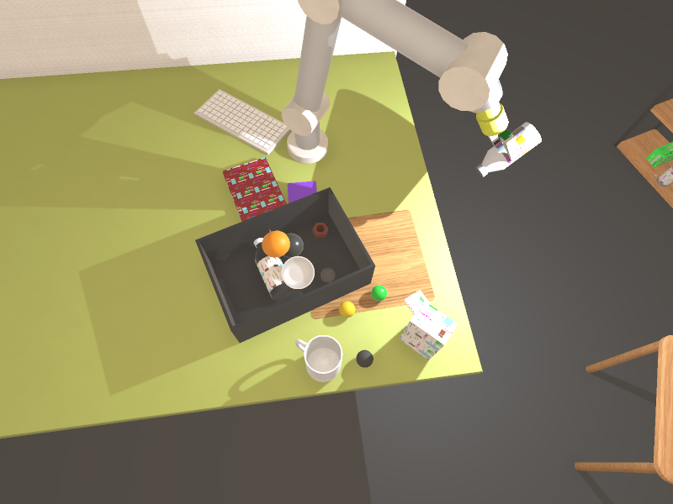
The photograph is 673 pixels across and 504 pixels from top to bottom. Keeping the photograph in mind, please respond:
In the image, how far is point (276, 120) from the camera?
55.19 inches

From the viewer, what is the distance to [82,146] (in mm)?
1356

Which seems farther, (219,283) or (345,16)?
(219,283)

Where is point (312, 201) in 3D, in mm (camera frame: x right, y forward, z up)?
(-66, 1173, 139)

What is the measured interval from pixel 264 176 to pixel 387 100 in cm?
52.3

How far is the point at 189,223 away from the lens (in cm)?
124.4

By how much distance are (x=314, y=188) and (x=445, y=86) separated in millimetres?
568

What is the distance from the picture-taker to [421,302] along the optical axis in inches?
45.45

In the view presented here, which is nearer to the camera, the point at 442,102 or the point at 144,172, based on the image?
the point at 144,172

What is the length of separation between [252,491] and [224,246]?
951 mm

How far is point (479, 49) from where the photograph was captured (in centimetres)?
78.8

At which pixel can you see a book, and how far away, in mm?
(253, 188), 1278 mm

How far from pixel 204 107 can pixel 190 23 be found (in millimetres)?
266

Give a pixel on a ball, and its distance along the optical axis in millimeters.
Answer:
[347,309], 1098 millimeters

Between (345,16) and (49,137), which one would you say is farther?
(49,137)

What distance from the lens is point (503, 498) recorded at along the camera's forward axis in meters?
1.55

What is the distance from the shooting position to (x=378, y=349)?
1.10m

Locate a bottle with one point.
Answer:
(272, 273)

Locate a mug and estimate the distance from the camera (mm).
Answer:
(321, 357), 1081 mm

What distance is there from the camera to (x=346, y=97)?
1.48 m

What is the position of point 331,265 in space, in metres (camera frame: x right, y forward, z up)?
(-0.013, 1.194, -0.036)
